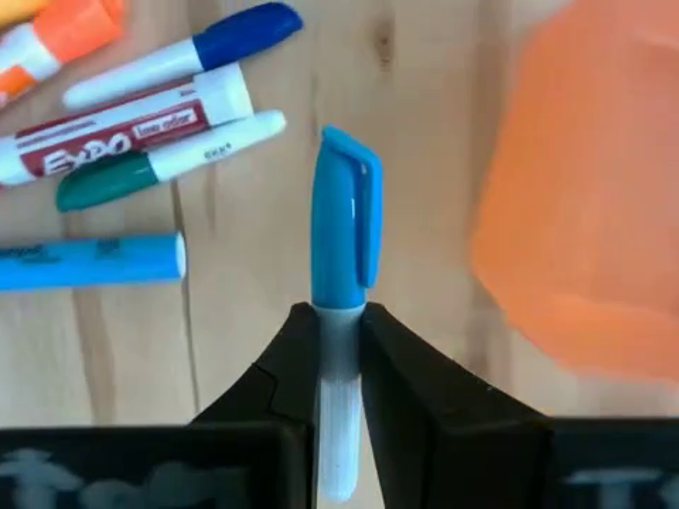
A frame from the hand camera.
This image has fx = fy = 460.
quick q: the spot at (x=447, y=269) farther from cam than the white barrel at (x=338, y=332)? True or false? True
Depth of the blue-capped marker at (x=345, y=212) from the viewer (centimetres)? About 9.4 centimetres
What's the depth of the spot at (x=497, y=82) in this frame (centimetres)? About 18.4 centimetres
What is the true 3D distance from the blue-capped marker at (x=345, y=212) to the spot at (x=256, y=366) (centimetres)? About 3.6 centimetres
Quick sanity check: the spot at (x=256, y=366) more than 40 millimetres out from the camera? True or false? True
